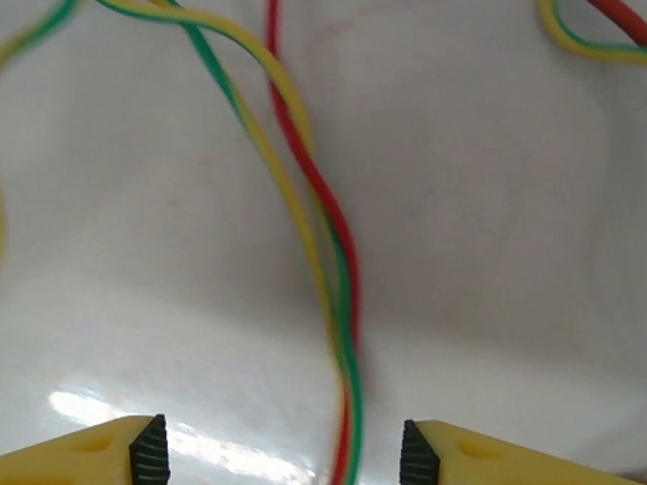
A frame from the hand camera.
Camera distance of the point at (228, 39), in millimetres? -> 116
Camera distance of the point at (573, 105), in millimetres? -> 114
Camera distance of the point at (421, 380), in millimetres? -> 125
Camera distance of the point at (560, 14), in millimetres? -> 112
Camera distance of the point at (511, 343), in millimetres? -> 123
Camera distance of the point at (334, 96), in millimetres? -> 117
